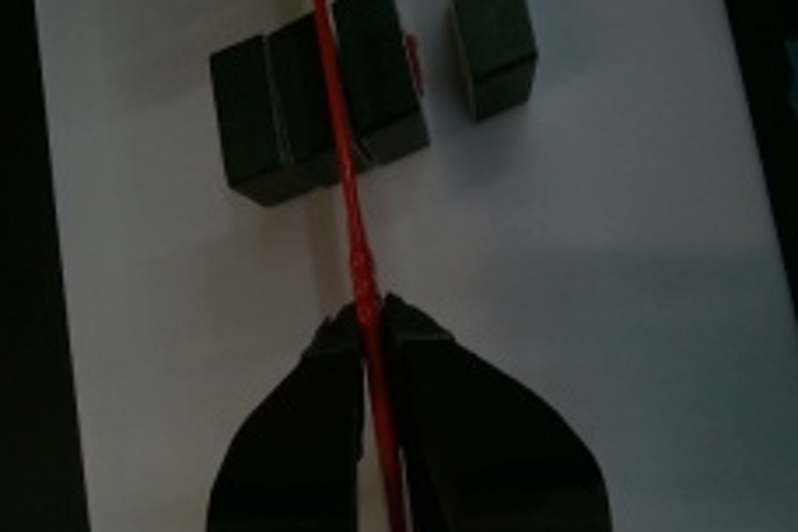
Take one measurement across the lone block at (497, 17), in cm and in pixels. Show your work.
Physical span ≈ 2.4 cm
Edges: (452, 27), (527, 12)
Apparent span = sqrt((527 - 452)^2 + (27 - 12)^2) = 76 px
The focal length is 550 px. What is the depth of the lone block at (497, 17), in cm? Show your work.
Distance from the camera = focal length * physical span / apparent span = 550 * 2.4 / 76 = 17.4 cm
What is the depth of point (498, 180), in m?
0.210
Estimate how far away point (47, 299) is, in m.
0.250
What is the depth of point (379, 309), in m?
0.126
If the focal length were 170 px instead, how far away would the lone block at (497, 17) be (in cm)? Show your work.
Distance from the camera = focal length * physical span / apparent span = 170 * 2.4 / 76 = 5.4 cm
